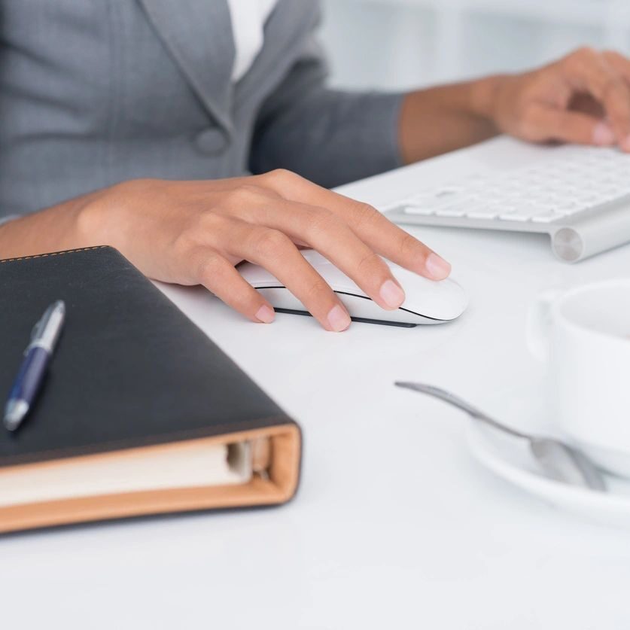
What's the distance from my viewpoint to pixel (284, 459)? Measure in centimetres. About 54.3 centimetres.
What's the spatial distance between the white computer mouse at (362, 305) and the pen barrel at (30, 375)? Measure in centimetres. About 20.0 centimetres.
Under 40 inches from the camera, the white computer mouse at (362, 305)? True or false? True.
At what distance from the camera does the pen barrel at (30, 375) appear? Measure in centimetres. About 54.9 centimetres.
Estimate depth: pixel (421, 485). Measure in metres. About 0.566 metres.
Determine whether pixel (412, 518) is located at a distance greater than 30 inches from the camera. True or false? False.
